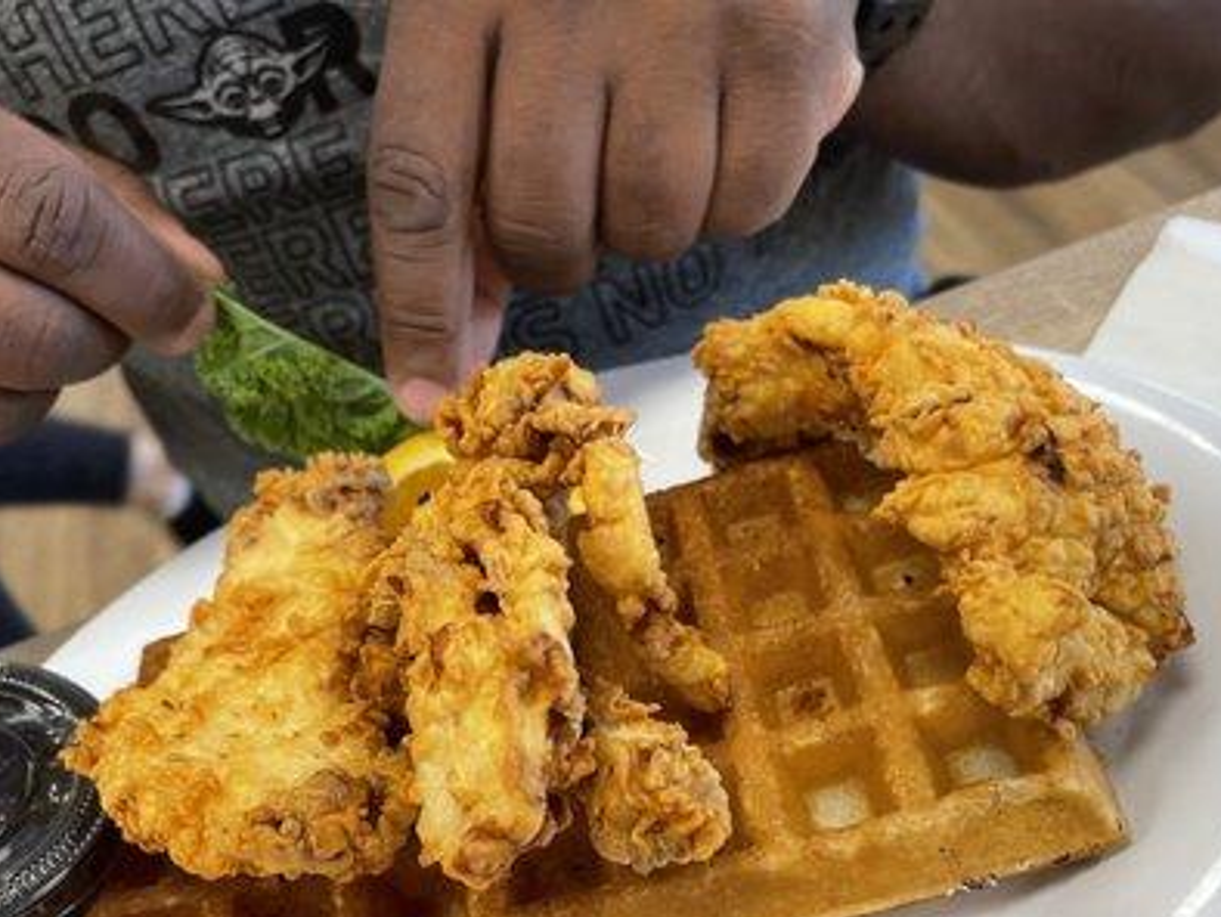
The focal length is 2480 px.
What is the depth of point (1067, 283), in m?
0.58
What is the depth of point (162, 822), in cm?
43.0
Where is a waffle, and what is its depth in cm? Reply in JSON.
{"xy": [791, 772], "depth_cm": 45.5}
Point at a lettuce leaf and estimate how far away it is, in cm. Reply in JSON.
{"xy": [292, 388], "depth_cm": 53.7}
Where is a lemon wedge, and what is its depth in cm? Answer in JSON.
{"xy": [413, 475], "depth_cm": 50.5}
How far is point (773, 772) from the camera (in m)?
0.45
